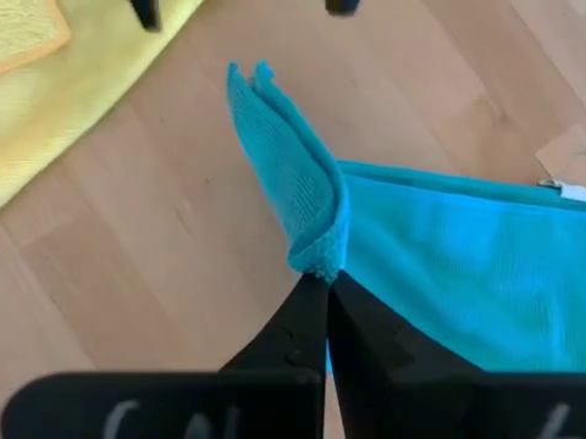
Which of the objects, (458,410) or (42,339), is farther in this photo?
(42,339)

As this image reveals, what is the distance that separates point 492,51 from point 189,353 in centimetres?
25.4

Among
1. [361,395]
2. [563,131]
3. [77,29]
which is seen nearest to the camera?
[361,395]

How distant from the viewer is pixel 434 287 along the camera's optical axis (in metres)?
0.222

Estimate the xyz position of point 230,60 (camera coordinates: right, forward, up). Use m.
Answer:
(-0.037, 0.232, 0.093)

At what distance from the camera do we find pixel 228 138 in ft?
0.747

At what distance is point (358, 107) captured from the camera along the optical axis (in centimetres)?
23.5

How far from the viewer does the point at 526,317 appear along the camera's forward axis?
0.742 feet

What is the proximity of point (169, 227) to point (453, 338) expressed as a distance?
0.557ft

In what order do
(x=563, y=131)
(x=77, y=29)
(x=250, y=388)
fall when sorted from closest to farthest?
(x=250, y=388) → (x=77, y=29) → (x=563, y=131)

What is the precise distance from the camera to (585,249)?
235mm

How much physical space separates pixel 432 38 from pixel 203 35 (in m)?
0.139

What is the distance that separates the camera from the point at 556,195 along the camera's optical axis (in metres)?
0.237

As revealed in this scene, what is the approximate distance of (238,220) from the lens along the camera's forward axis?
0.734 ft

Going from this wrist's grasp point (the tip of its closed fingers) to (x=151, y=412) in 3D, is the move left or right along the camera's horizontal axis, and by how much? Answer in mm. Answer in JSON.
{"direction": "left", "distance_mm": 23}

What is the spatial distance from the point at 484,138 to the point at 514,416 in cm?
23.3

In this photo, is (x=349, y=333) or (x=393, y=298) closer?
(x=349, y=333)

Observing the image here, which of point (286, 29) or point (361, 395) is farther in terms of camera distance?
point (286, 29)

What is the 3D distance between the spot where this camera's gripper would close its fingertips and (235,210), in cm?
12.5

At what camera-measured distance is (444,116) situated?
0.782 ft

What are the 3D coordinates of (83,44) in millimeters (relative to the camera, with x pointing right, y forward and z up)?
(-112, 210, 94)

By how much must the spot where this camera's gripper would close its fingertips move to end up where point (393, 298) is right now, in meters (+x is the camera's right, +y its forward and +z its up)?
(0.045, 0.110, -0.025)

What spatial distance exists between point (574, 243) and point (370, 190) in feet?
0.420

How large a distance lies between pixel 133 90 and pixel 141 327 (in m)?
0.133

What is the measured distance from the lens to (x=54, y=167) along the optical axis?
22.0cm

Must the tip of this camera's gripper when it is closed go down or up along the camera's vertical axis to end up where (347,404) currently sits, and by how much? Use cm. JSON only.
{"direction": "down", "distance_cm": 2.0}

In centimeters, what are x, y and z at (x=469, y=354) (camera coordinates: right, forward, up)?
(9.8, 22.1, -7.5)
